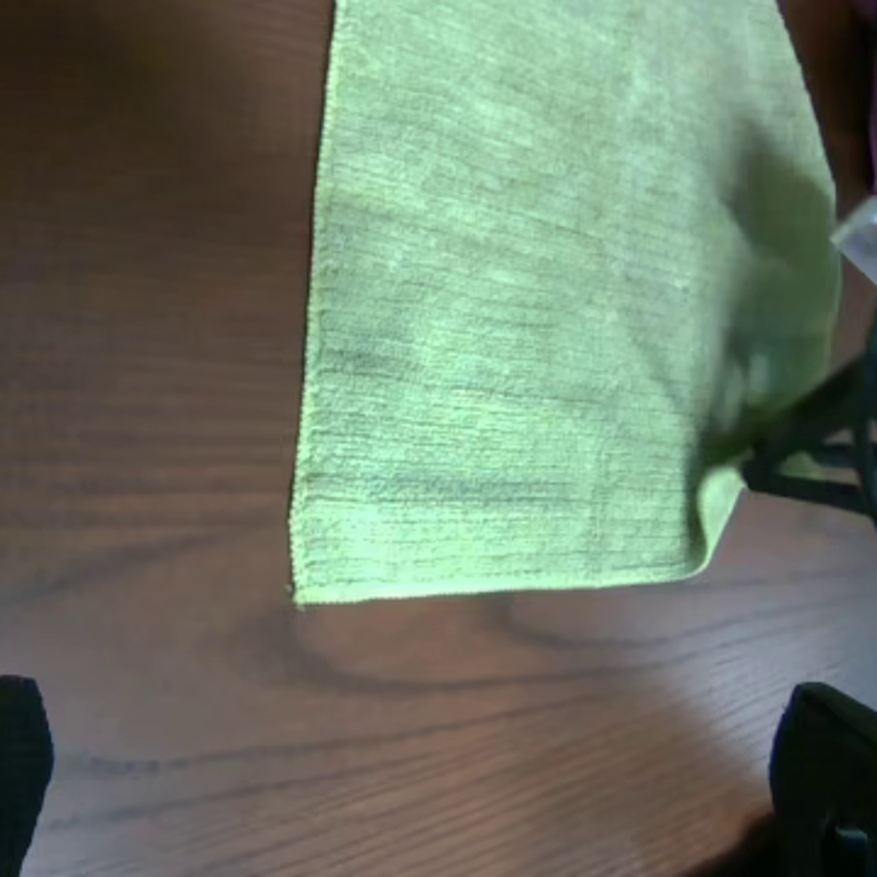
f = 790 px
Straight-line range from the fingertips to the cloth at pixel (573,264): 11 in.
